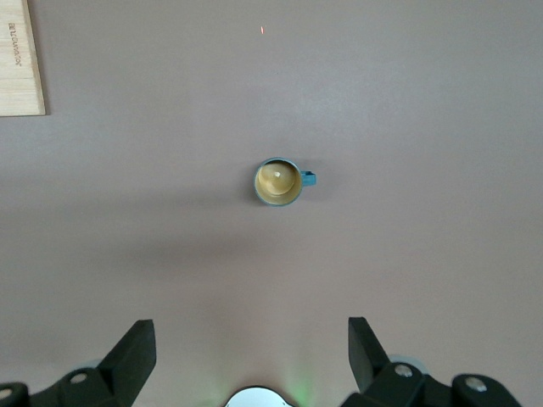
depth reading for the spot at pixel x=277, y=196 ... 63 cm
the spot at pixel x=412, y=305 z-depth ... 69 cm
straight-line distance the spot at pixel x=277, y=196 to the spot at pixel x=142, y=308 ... 38 cm
